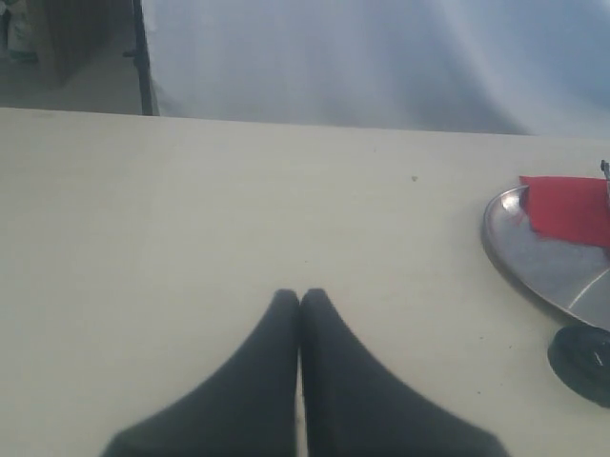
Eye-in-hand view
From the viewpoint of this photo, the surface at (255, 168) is 57.0 centimeters away.
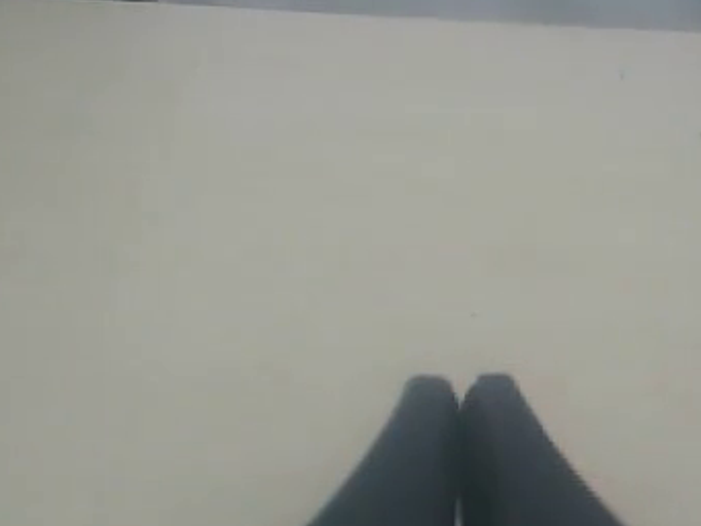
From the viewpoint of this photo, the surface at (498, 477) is 9.1 centimeters away.
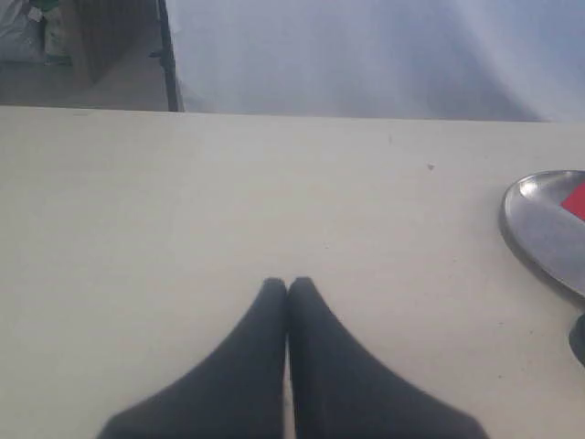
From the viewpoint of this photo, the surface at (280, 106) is 98.0 centimeters away.
